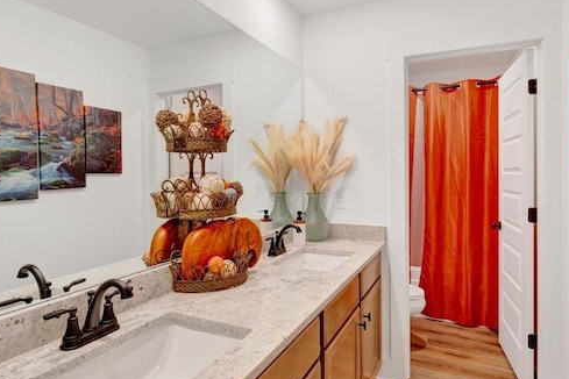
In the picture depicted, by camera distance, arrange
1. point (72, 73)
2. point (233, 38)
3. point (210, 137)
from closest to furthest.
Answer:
point (72, 73)
point (210, 137)
point (233, 38)

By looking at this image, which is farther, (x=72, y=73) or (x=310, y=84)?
(x=310, y=84)

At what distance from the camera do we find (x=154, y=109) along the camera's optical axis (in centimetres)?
130

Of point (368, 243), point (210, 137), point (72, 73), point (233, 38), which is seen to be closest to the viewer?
point (72, 73)

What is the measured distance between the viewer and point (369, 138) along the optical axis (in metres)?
2.22

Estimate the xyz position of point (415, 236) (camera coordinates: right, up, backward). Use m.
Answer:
(1.38, -0.49, -3.58)

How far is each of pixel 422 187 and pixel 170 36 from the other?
9.51 ft

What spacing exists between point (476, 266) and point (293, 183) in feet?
6.07

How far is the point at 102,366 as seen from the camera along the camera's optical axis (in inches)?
37.6

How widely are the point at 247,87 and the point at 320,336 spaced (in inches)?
53.5

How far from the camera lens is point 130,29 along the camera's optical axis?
1220 mm

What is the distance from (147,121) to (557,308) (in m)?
2.22

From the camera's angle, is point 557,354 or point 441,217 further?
point 441,217

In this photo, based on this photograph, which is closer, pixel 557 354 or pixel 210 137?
pixel 210 137

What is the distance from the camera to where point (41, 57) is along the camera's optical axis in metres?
0.94

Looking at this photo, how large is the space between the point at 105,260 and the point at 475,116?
300 cm

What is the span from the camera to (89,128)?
3.55 feet

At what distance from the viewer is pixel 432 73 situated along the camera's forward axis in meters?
3.40

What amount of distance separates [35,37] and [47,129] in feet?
0.79

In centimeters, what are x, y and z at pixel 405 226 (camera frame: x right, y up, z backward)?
(77, -23, -216)

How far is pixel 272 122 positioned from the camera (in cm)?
220

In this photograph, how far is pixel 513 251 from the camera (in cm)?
221

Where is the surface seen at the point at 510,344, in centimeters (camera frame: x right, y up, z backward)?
(151, -103, -228)
